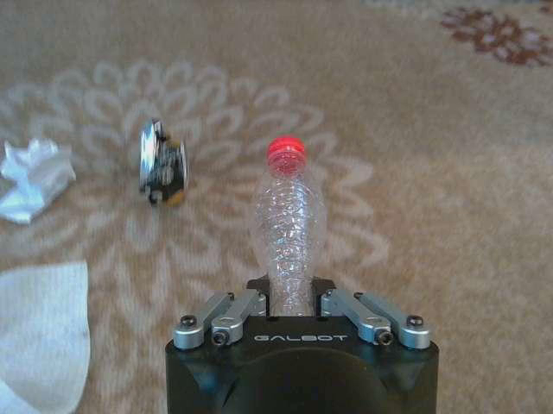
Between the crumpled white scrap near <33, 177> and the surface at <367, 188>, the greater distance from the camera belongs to the surface at <367, 188>.
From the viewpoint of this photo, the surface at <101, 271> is 26 cm away.
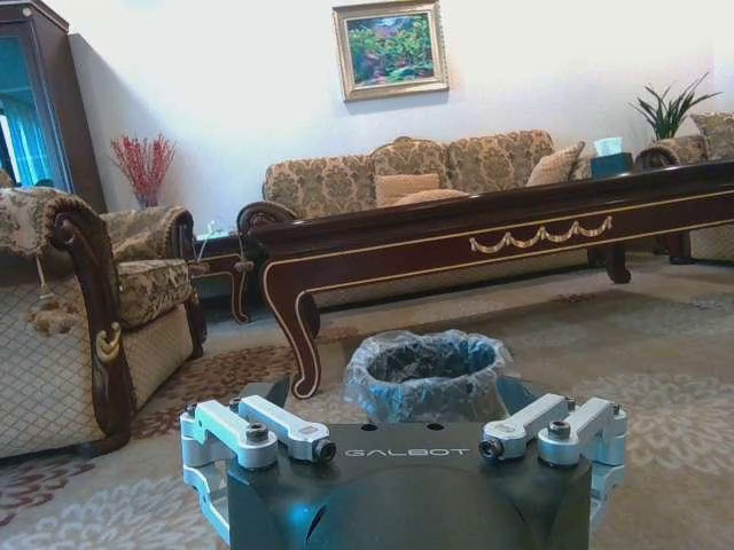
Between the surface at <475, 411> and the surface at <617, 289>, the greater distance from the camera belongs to the surface at <617, 289>.
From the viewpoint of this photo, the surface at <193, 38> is 316 cm away.
